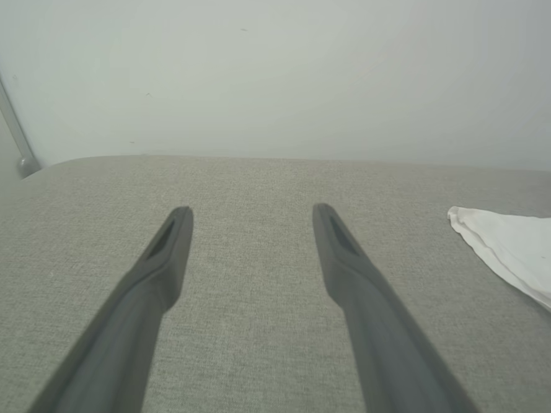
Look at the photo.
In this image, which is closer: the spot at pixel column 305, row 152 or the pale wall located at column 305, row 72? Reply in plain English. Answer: Of the spot at pixel column 305, row 152 and the pale wall located at column 305, row 72, the lower depth value goes to the pale wall located at column 305, row 72.
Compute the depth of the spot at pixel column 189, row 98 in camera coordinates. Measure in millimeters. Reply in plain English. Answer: In camera coordinates, the spot at pixel column 189, row 98 has a depth of 608 mm.
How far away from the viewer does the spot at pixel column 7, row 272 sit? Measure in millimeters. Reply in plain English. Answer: The spot at pixel column 7, row 272 has a depth from the camera of 251 mm.
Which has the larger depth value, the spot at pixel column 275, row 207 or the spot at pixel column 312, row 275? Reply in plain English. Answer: Ranking the spot at pixel column 275, row 207 and the spot at pixel column 312, row 275 by depth, the farther comes out as the spot at pixel column 275, row 207.
